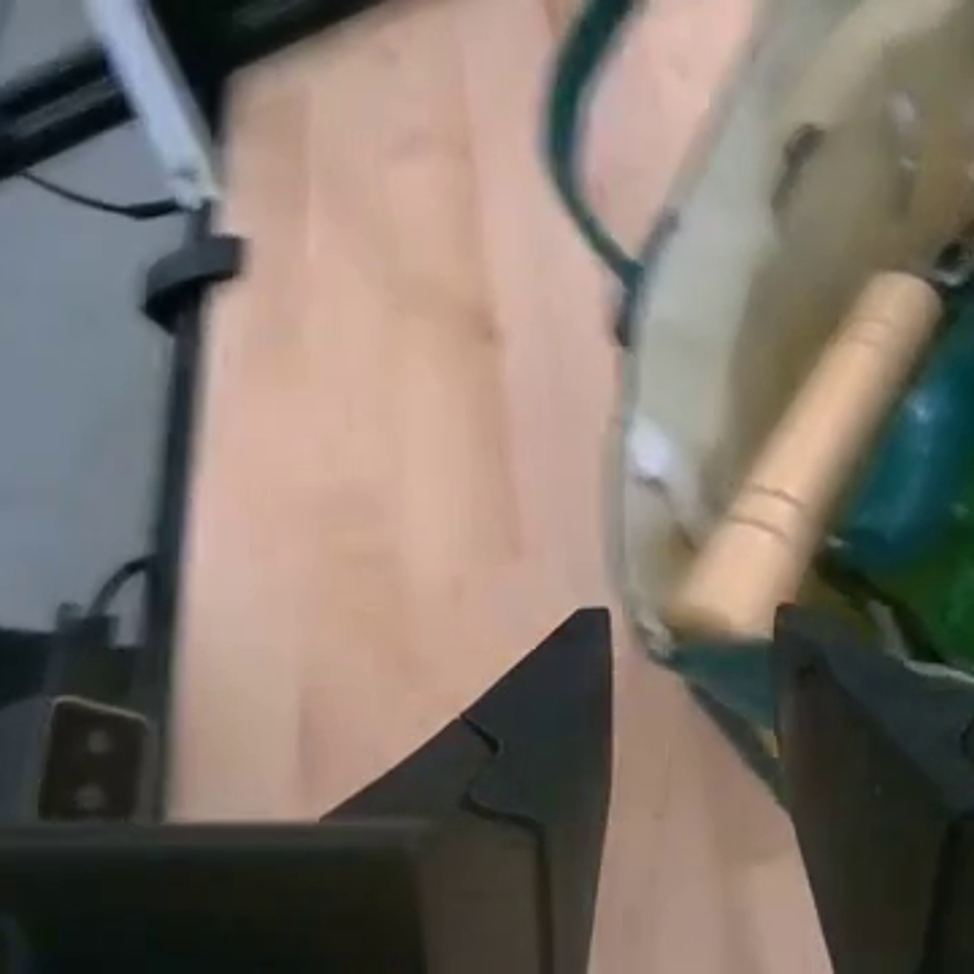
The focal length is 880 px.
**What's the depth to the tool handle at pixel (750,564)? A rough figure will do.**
around 14cm

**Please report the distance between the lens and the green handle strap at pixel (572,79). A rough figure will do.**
around 22cm

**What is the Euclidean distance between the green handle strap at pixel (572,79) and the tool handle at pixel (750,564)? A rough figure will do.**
around 14cm

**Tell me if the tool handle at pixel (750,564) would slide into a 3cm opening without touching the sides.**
yes

